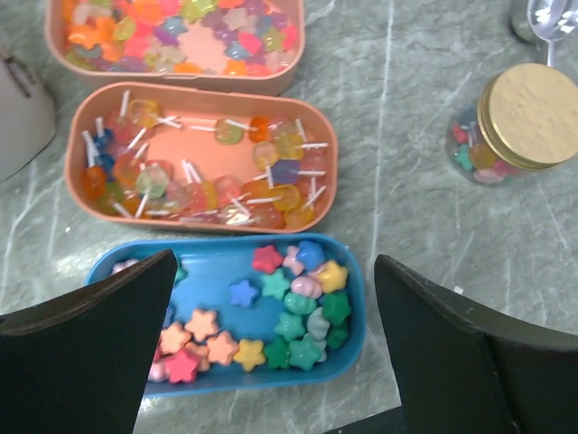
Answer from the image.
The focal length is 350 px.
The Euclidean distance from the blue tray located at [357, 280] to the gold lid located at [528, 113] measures 18.1 centimeters.
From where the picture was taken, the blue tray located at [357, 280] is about 25.3 centimeters away.
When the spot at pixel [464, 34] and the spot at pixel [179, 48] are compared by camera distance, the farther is the spot at pixel [464, 34].
